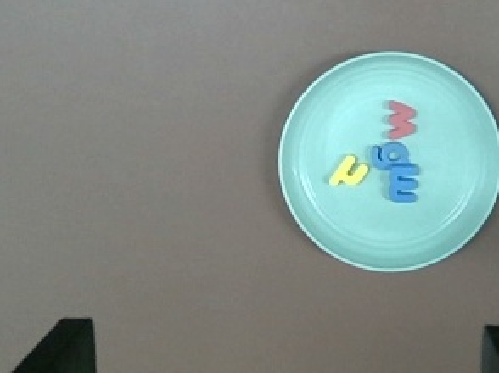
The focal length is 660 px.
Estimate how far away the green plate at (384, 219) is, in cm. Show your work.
True size ≈ 19.7 cm
Opposite edges: (391, 53), (391, 270)
Size in the image = 270 - 53 = 217 px
Depth = focal length × true size / size in the image = 660 × 19.7 / 217 = 59.9 cm
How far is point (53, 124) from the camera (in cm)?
61.9
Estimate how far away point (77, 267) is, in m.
0.63
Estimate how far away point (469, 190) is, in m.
0.60
